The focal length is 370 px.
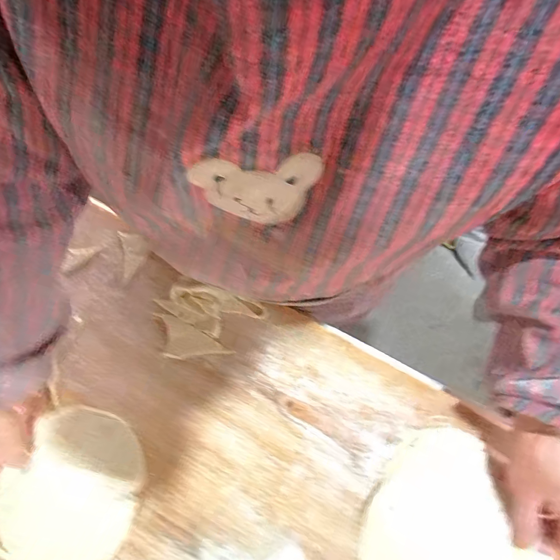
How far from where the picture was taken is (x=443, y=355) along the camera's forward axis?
1269 millimetres

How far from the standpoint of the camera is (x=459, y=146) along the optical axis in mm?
179

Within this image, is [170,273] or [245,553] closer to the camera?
[245,553]

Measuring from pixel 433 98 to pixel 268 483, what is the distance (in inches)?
14.84

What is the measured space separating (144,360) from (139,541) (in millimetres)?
183

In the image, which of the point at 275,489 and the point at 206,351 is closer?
the point at 275,489

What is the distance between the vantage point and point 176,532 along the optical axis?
37.5cm

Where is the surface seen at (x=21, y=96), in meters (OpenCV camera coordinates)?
(-0.150, -0.106, 0.224)

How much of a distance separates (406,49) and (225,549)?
442 mm

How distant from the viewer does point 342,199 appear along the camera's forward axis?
8.44 inches

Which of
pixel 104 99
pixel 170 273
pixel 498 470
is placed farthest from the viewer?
pixel 170 273

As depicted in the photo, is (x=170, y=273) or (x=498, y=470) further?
(x=170, y=273)

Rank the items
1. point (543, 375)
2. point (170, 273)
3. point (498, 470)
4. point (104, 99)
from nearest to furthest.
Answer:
1. point (104, 99)
2. point (543, 375)
3. point (498, 470)
4. point (170, 273)

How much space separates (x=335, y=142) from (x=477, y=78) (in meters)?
0.071

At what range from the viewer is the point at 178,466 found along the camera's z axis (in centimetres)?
39.3

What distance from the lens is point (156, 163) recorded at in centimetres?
21.3

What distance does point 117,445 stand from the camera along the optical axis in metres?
0.401

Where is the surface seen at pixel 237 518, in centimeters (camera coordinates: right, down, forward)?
(-4.3, 24.8, 37.8)

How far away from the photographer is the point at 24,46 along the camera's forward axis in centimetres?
18.0

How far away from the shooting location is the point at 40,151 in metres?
0.259

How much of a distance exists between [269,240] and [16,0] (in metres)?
0.171

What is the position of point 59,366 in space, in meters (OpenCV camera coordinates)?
(-0.252, 0.101, 0.430)

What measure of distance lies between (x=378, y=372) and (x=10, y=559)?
1.382 ft
